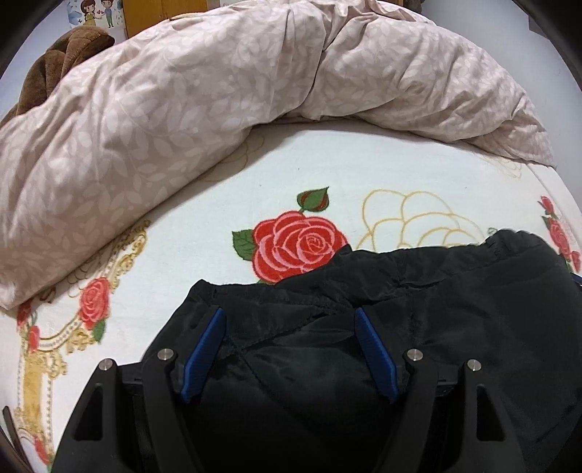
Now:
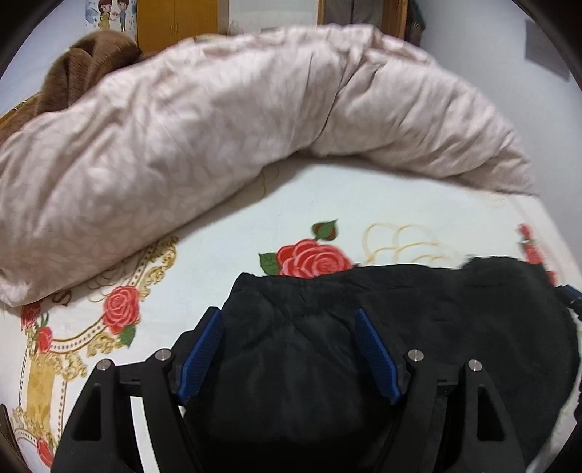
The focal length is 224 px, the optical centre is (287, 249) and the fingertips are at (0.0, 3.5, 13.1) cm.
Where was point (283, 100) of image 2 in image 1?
[256, 59]
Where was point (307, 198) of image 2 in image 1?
[294, 165]
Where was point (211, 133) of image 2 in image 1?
[171, 101]
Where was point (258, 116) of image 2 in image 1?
[226, 77]
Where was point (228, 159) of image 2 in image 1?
[193, 128]
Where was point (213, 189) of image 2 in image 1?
[182, 163]
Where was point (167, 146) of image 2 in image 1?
[123, 123]
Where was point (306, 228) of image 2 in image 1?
[290, 199]
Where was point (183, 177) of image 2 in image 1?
[143, 153]
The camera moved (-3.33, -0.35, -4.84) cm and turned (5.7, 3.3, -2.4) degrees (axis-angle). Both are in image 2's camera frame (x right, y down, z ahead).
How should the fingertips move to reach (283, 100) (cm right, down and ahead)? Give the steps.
Match in image 1: (256, 59)
Lens distortion: too large to triangulate
Estimated depth: about 25.6 cm
Right of the camera: about -0.6 cm
Down from the camera: about -20.3 cm
Offset = (right, down, depth) - fingertips = (-0.6, -20.3, 25.6) - (0.0, 3.5, 13.1) = (-0.6, -23.8, 12.5) cm
Is that point where the fingertips would close? no
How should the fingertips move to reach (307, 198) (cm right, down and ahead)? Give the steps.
Match in image 1: (294, 165)
Lens distortion: small
Corrected for the turn = (294, 165) rotated by (-5.7, -3.3, 2.4) degrees = (284, 190)
Shift in x = 284 - 307 = -23 px
Pixels from centre = 284 - 287 = -3 px
Depth = (focal length * move right - pixels from centre * move ahead) / shift = (224 * (-3.33) - (-3) * (-4.84)) / (-23) = (-745.92 - 14.52) / (-23) = -760.44 / (-23) = 33.1 cm
Right of the camera: about 3.0 cm
Down from the camera: about -7.8 cm
Offset = (right, down, depth) - fingertips = (3.0, -7.8, 33.1) - (0.0, 3.5, 13.1) = (3.0, -11.3, 20.0) cm
Is that point where the fingertips would close? no
